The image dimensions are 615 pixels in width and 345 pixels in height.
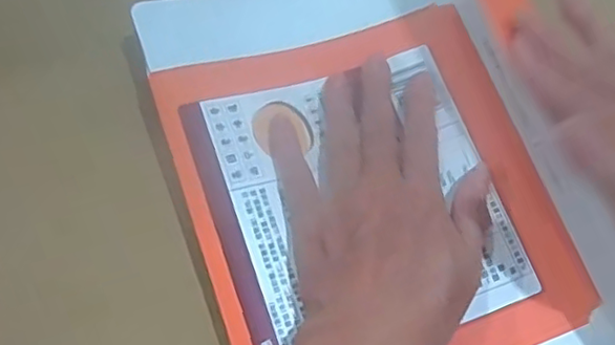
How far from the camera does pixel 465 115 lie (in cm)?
36.4

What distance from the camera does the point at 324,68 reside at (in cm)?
38.2

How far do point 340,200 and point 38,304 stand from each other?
16.8 centimetres

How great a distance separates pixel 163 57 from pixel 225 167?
0.074 meters

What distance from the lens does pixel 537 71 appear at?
1.008 ft

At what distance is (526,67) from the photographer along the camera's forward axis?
31.2 cm

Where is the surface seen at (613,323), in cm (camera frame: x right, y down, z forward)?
(15.5, 7.7, 30.9)

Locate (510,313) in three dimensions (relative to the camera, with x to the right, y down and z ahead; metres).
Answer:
(0.106, 0.074, 0.325)

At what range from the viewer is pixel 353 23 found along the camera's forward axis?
15.67 inches

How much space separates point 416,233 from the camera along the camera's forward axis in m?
0.309

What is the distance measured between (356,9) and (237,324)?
20.1cm

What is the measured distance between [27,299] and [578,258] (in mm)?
289

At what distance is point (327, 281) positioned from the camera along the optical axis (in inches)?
11.93

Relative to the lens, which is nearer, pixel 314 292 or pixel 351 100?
pixel 314 292

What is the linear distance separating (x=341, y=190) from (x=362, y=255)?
0.041 metres

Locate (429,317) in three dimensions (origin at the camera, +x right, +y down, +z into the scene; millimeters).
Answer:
(56, 66, 289)

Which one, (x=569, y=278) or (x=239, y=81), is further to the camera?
(x=239, y=81)

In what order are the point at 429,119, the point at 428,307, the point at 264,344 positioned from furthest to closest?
the point at 429,119 > the point at 264,344 > the point at 428,307

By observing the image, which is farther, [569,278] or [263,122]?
[263,122]

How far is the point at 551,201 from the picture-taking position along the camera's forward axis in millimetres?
335

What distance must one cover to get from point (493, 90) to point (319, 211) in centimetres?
12.6

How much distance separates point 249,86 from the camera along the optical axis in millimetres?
375

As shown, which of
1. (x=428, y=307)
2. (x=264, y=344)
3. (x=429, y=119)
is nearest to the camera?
(x=428, y=307)
